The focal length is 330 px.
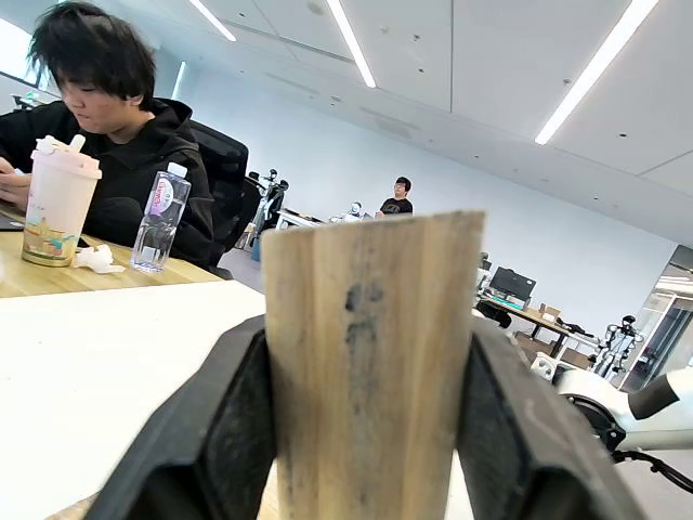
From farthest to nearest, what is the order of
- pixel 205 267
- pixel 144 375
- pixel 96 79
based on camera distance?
pixel 205 267 > pixel 96 79 > pixel 144 375

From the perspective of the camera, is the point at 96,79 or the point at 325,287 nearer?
the point at 325,287

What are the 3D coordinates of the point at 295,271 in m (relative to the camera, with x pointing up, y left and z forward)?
(0.003, 0.013, 0.068)

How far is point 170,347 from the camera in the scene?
0.43 m

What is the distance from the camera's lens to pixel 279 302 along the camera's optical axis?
0.231ft

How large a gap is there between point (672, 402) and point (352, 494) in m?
0.39

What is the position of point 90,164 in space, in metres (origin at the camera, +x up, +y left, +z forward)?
(0.203, 0.446, 0.548)

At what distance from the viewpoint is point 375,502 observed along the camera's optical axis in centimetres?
7.6

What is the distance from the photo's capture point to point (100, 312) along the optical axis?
44.2 cm

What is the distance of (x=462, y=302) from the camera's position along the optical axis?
0.07m

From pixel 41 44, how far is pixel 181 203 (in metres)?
0.42

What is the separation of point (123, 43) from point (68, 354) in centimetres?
72.0

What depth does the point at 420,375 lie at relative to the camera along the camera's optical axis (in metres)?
0.07

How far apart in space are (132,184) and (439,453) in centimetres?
97.8

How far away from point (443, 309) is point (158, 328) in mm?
498

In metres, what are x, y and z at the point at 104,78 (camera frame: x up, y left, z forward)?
(0.442, 0.541, 0.698)

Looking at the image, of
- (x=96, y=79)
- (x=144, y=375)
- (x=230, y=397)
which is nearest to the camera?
(x=230, y=397)

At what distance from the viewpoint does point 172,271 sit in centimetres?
73.1

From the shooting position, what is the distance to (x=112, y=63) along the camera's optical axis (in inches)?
27.35

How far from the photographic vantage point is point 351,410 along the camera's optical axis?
0.07m

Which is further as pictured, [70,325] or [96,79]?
[96,79]

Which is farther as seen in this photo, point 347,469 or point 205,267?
point 205,267
